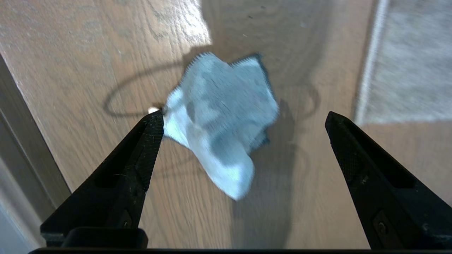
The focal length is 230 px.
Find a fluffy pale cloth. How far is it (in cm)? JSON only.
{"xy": [220, 109], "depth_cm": 20.6}
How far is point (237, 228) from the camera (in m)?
0.39
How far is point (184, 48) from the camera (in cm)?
24.6
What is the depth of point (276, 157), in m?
0.32
